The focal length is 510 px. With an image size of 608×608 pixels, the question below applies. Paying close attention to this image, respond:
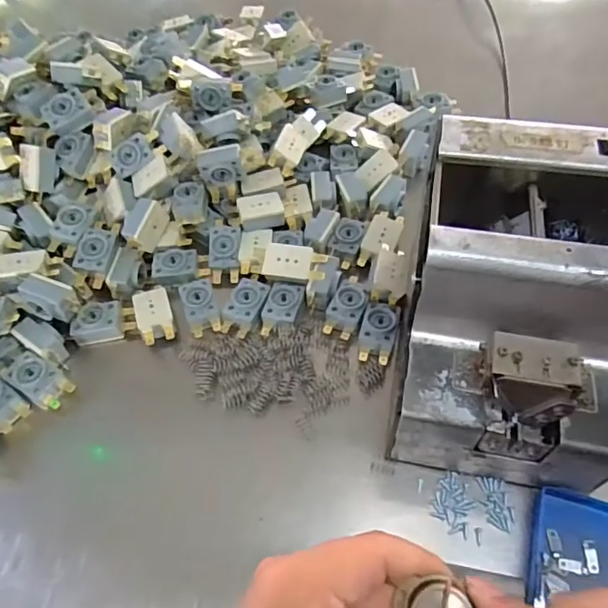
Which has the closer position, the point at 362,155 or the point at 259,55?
the point at 362,155

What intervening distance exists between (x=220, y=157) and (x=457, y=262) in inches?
10.03

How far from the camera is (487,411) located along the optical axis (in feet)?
0.905

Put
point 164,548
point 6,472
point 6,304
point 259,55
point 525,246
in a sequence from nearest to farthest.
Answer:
1. point 525,246
2. point 164,548
3. point 6,472
4. point 6,304
5. point 259,55

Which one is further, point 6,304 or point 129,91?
point 129,91

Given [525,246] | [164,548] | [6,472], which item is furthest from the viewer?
[6,472]

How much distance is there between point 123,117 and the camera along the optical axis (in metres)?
0.460

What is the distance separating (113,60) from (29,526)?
451 millimetres

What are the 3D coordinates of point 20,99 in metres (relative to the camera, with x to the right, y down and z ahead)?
(-0.247, -0.178, 0.447)

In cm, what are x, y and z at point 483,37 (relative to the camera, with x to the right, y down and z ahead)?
(21.3, -31.7, 61.1)

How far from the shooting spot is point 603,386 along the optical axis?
0.916ft

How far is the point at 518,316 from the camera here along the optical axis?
0.931ft

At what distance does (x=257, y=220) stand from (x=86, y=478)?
9.36 inches

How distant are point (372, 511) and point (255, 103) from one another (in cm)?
38.1

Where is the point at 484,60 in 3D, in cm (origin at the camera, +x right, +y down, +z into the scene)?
(20.9, -28.2, 59.4)

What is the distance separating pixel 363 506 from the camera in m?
0.329

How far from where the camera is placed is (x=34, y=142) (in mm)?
448

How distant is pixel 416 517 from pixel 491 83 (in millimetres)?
477

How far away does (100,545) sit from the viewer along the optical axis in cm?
31.8

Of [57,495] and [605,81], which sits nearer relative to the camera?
[57,495]

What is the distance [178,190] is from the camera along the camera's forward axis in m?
0.445

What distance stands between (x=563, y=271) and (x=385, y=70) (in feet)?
1.330

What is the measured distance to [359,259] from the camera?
430mm
